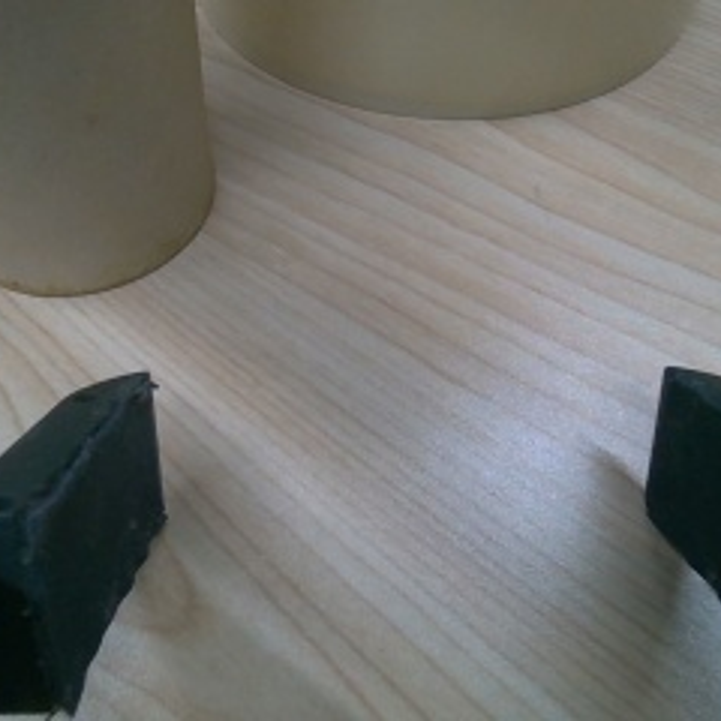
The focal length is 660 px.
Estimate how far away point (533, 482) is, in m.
0.10
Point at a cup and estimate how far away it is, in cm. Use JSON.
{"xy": [434, 58], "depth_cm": 13.4}
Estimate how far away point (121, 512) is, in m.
0.07
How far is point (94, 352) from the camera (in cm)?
11.6
